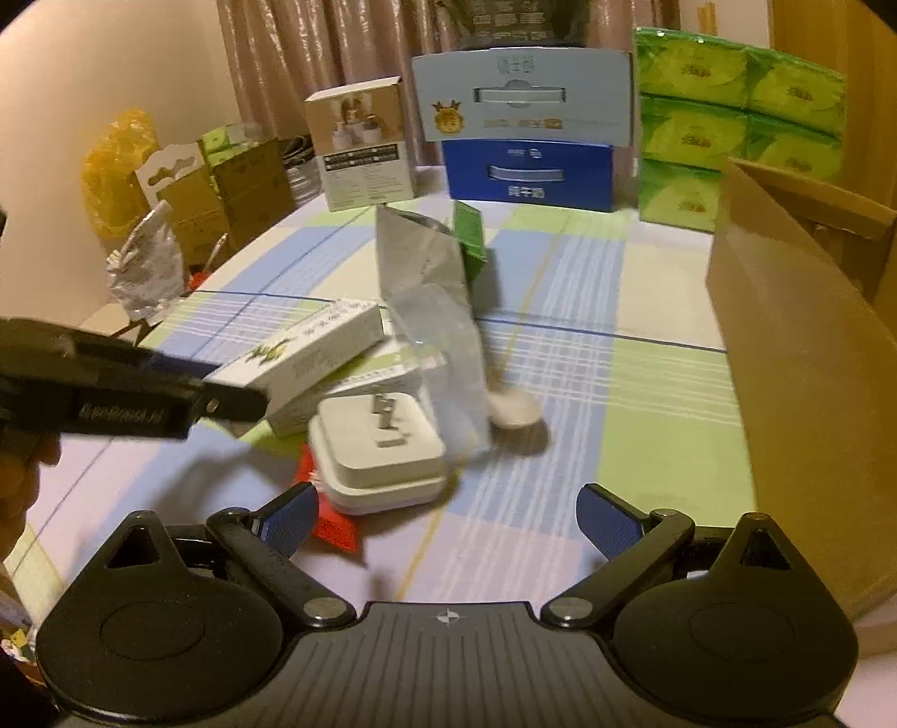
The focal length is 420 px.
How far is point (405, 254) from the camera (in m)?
0.27
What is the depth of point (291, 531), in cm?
10.6
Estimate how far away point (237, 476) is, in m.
0.24
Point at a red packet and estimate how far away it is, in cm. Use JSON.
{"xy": [337, 529], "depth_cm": 19.1}
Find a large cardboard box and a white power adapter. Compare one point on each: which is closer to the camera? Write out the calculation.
Large cardboard box: at (773, 281), depth ≈ 17.7 cm
White power adapter: at (378, 448), depth ≈ 19.7 cm
Depths: 17.7 < 19.7
Answer: large cardboard box
